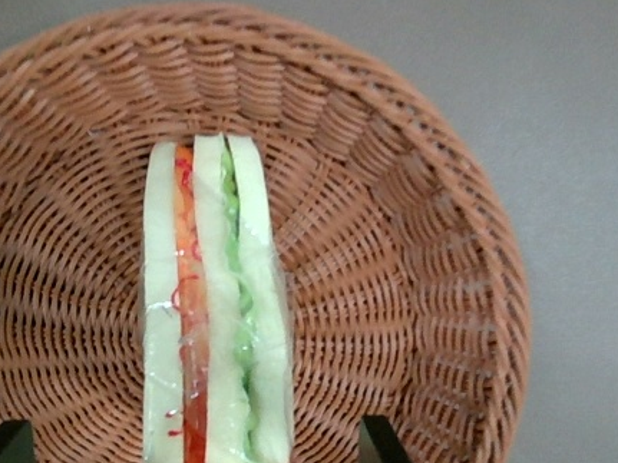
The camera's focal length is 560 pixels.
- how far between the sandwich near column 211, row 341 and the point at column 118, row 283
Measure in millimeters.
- 105 millimetres
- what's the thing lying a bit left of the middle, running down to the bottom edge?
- it's a sandwich in clear plastic wrap.
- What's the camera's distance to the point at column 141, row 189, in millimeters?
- 265 millimetres
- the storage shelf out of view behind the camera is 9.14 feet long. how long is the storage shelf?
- the storage shelf is 9.14 feet long.
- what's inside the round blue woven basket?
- the basket isn't blue, it's a brownish orange, and there's a layered food item in it.
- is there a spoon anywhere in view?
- no, there's no spoon in view.
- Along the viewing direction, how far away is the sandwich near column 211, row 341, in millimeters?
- 188 millimetres
